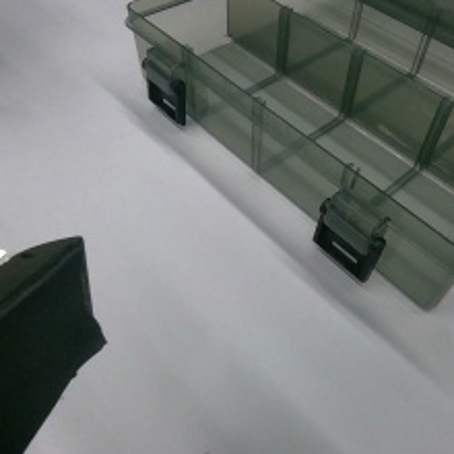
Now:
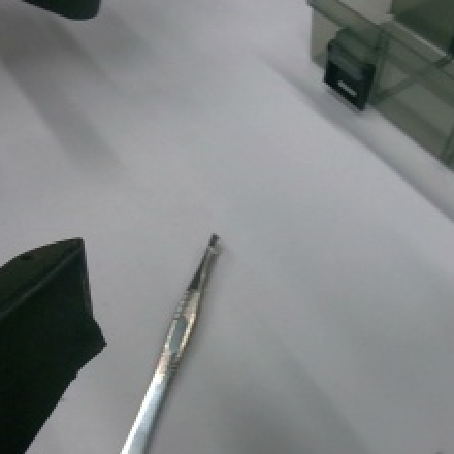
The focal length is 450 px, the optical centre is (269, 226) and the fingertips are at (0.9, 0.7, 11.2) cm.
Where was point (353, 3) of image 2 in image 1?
[175, 26]
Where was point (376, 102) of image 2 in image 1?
[199, 118]
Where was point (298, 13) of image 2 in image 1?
[127, 34]
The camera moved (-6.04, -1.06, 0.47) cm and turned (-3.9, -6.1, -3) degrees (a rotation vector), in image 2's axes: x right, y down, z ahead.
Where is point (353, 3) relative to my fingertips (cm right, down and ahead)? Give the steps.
Same point in image 1: (175, 26)
Lens distortion: small
With the camera's turn undone = (175, 26) rotated by (3.9, 6.1, 3) degrees = (233, -12)
Parallax in x = 233 - 353 = -120 px
Pixels from centre = 233 - 269 = -36 px
Depth = (focal length · move right - pixels from centre · move ahead) / parallax = (450 · (-6.04) - (-36) · 0.47) / (-120) = (-2718 - (-16.92)) / (-120) = -2701.08 / (-120) = 22.5 cm
Right of the camera = (x - centre x) · depth / focal length = (353 - 269) · 22.5 / 450 = 4.2 cm
Down from the camera = (y - centre y) · depth / focal length = (3 - 226) · 22.5 / 450 = -11.2 cm
Offset = (right, down, depth) - fingertips = (4.2, -11.2, 22.5) - (0.9, 0.7, 11.2) = (3.3, -11.9, 11.3) cm
If I closed now, would that point be between the fingertips? no
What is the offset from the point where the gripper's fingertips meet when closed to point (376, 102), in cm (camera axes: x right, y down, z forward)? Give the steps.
Same point in image 1: (199, 118)
Lens distortion: small
With the camera's turn undone = (199, 118) rotated by (3.9, 6.1, 3) degrees = (253, 84)
Parallax in x = 253 - 376 = -123 px
Pixels from centre = 253 - 269 = -16 px
Depth = (focal length · move right - pixels from centre · move ahead) / parallax = (450 · (-6.04) - (-16) · 0.47) / (-123) = (-2718 - (-7.52)) / (-123) = -2710.48 / (-123) = 22.0 cm
Right of the camera = (x - centre x) · depth / focal length = (376 - 269) · 22.0 / 450 = 5.2 cm
Down from the camera = (y - centre y) · depth / focal length = (102 - 226) · 22.0 / 450 = -6.1 cm
Offset = (right, down, depth) - fingertips = (5.2, -6.1, 22.0) - (0.9, 0.7, 11.2) = (4.3, -6.8, 10.8) cm
If I closed now, would that point be between the fingertips? no
